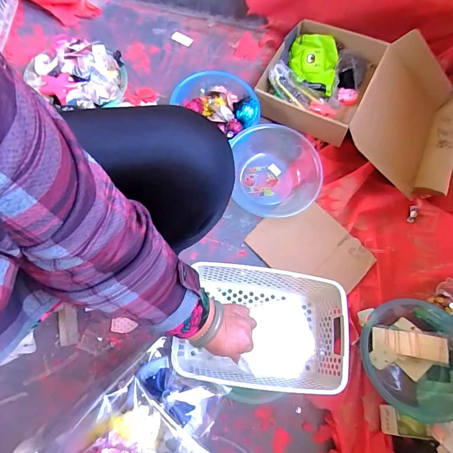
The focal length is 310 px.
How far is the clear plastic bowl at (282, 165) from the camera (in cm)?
77.2
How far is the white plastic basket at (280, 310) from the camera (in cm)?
58.4
